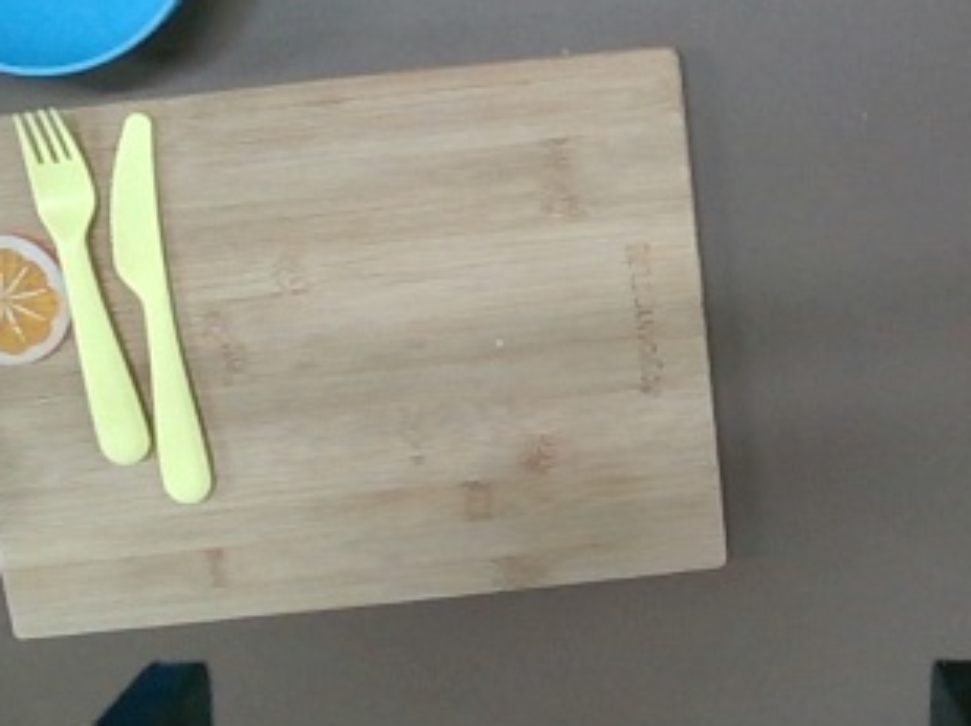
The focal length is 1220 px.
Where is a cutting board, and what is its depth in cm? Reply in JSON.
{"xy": [441, 284], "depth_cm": 53.7}
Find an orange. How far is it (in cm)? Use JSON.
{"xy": [1, 300], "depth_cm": 52.9}
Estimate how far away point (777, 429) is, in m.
0.564
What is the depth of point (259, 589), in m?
0.556
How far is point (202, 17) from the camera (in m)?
0.531
